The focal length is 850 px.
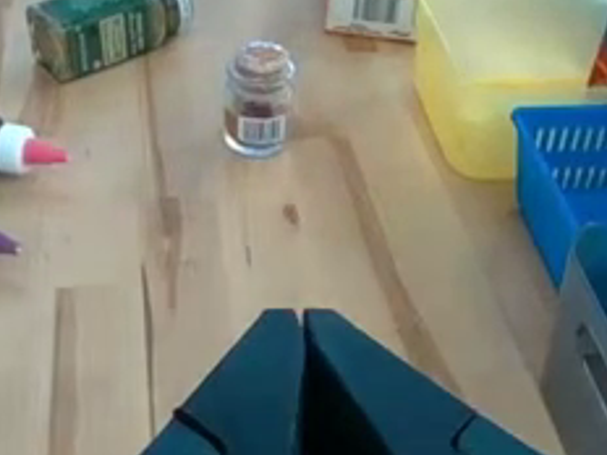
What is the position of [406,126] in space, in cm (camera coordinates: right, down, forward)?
(6.4, -6.4, 54.3)

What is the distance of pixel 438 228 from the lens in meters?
0.474

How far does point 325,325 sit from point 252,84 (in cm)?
39.3

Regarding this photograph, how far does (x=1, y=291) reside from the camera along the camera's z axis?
415 mm

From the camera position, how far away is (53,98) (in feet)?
1.771

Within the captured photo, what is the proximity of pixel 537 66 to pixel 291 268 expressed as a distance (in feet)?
0.829

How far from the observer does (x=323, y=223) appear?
47.1 cm

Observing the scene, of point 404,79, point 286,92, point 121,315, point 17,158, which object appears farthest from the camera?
point 404,79

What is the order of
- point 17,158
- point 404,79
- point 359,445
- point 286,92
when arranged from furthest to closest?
point 404,79
point 286,92
point 17,158
point 359,445

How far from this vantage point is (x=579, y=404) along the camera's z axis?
35.5cm

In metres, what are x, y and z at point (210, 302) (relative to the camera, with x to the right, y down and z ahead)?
(-0.047, 0.037, 0.422)

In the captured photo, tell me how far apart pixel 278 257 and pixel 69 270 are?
0.356ft

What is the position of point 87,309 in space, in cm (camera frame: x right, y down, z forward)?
(-10.6, 4.0, 41.1)

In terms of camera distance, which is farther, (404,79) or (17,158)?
(404,79)

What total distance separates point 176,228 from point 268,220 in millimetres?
51

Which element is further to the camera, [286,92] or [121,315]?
[286,92]

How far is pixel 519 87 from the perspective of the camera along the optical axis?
577 millimetres

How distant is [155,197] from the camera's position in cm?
47.5

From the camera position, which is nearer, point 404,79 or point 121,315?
point 121,315

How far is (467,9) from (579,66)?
0.099 m

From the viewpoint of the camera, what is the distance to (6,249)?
415 mm

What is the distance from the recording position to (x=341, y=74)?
58.3 cm

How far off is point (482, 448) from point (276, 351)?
0.092ft
